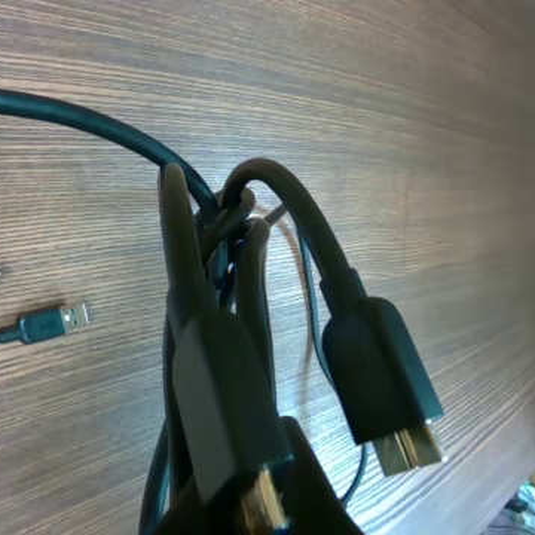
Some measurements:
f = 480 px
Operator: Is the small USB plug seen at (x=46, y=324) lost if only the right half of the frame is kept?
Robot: Yes.
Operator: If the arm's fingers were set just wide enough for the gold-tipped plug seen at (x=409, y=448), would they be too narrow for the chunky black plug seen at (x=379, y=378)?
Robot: Yes.
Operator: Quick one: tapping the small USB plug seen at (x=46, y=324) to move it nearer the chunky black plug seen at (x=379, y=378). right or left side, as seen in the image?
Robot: Left.
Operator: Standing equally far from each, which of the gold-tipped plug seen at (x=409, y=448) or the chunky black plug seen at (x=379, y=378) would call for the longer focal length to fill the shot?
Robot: The gold-tipped plug.
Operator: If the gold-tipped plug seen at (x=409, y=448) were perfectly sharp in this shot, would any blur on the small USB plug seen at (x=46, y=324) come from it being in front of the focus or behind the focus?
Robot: Behind the focus.
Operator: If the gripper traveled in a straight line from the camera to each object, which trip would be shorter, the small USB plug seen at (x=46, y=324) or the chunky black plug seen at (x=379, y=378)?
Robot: The chunky black plug.
